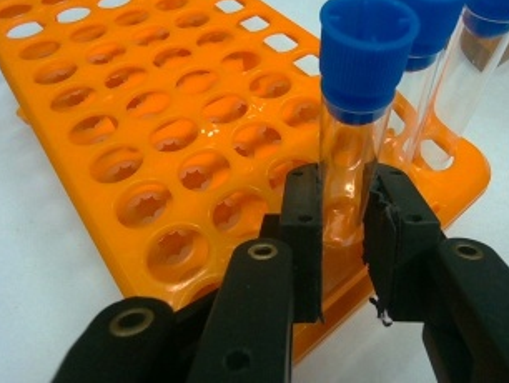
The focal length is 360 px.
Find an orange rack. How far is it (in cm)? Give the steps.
Location: (160, 72)
Endpoints: (57, 169), (301, 29)
Span in the image = sqrt((301 - 57)^2 + (169 - 29)^2) = 281 px
Actual span: about 12.2 cm
Depth = focal length * actual span / span in the image = 360 * 12.2 / 281 = 15.6 cm
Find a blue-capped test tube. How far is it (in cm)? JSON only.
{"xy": [370, 22], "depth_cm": 5.6}
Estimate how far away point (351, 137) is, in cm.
6.5
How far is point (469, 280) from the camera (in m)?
0.063
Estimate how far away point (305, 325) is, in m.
0.086
